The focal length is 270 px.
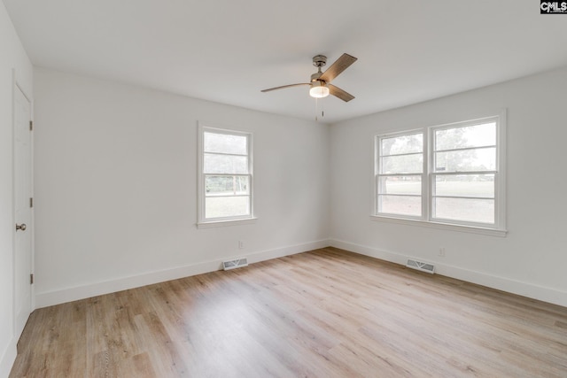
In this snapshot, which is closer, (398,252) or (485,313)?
(485,313)

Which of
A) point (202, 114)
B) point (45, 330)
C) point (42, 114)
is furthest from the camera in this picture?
point (202, 114)

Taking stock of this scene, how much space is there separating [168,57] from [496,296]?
4632 millimetres

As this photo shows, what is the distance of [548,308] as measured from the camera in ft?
9.55

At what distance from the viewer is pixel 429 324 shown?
261 centimetres

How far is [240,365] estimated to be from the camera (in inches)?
79.7

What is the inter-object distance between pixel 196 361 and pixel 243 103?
344 centimetres

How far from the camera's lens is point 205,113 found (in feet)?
13.4

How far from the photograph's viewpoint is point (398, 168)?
15.3 feet

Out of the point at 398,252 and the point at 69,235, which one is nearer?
the point at 69,235

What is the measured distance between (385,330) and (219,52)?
311 centimetres

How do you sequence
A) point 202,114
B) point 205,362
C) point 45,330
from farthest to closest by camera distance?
point 202,114 → point 45,330 → point 205,362

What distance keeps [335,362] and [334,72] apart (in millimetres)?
2478

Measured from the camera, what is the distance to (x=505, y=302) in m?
3.08

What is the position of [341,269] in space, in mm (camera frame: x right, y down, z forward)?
(921, 1280, 4234)

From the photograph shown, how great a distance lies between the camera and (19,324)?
7.68ft

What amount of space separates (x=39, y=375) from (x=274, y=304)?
6.57 feet

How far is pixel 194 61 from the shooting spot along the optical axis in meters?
2.80

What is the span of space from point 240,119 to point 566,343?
4.57m

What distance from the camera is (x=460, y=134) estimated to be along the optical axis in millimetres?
3887

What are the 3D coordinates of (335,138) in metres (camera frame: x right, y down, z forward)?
(1.10, -1.07, 5.64)

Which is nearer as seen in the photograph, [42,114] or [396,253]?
[42,114]

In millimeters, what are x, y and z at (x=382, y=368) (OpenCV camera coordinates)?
(737, 1341, 1989)
